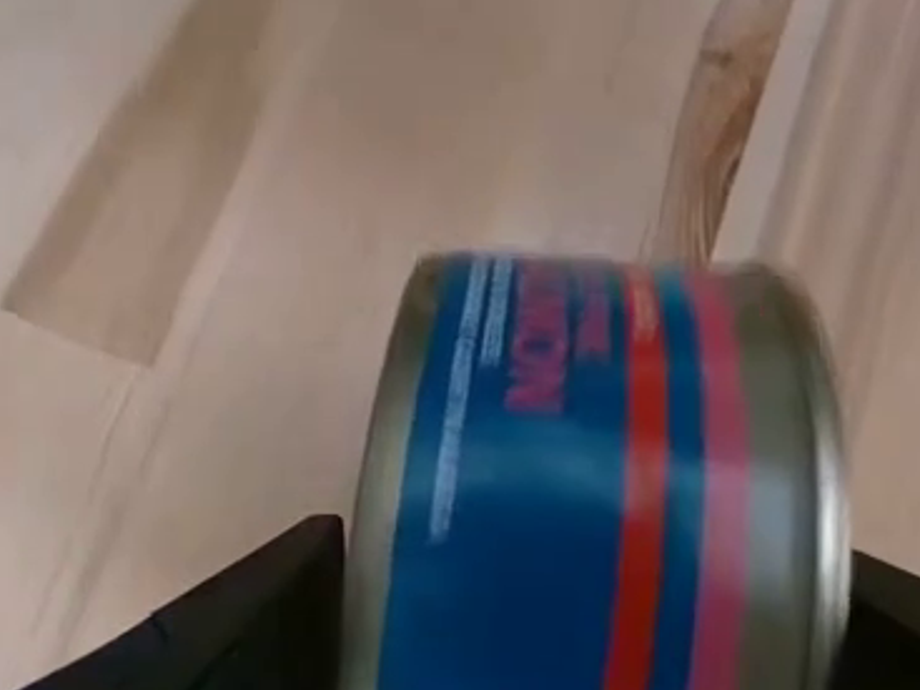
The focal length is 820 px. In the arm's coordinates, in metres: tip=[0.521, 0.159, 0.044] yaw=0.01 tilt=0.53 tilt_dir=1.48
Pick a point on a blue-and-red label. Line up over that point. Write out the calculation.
Blue-and-red label: at (597, 555)
Spot straight below the gripper: (554, 546)
Offset right in the image ≈ -0.002 m
Offset up in the image ≈ -0.001 m
Image right, in the arm's axes = (cos(yaw), sin(yaw)) = (cos(0.01), sin(0.01)) = (1.000, 0.010)
Image up, in the arm's axes = (-sin(yaw), cos(yaw)) = (-0.010, 1.000)
Move = offset right × image right + offset up × image up = -0.002 × (1.000, 0.010) + (-0.001) × (-0.010, 1.000) = (-0.002, -0.001) m
Goal = tip + move = (0.521, 0.159) + (-0.002, -0.001) = (0.519, 0.158) m
Length of the move = √((-0.002)² + (-0.001)²) = 0.002 m
Lined up before moving (within 0.02 m)? 0.002 < 0.02, so yes
